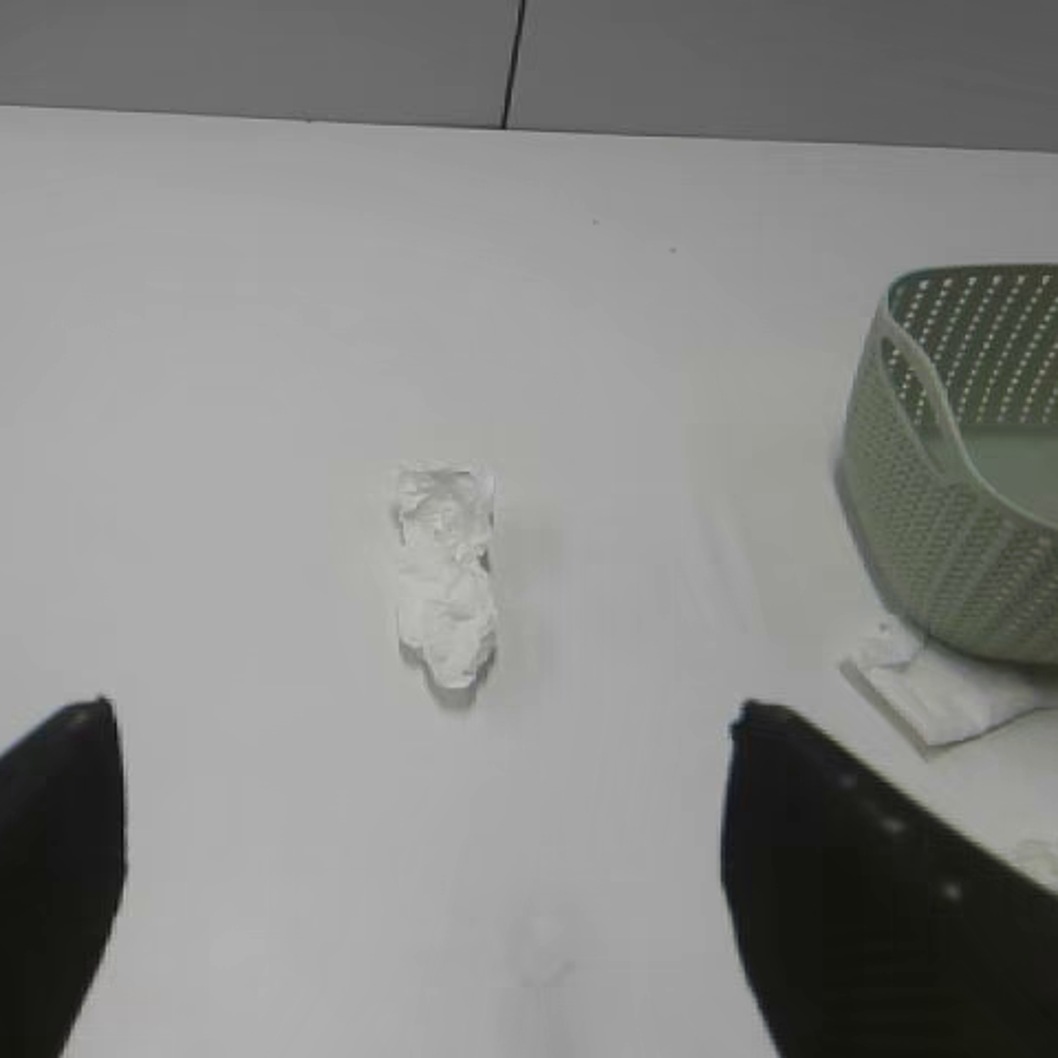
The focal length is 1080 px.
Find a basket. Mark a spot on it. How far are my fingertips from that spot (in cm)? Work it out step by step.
Where the fingertips would meet: pixel (425, 791), depth ~ 12.0 cm
Basket: pixel (968, 545), depth ~ 39.1 cm
Forward = object depth - fingertip depth = 39.1 - 12.0 = 27.1 cm
Right of the fingertips ~ 20.0 cm
Down from the fingertips ~ -1.6 cm
Straight-line distance = sqrt(forward**2 + right**2 + down**2) = sqrt(27.1**2 + 20.0**2 + (-1.6)**2) = 33.7 cm
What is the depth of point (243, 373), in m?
0.529
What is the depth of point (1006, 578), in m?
0.385
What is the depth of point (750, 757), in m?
0.110
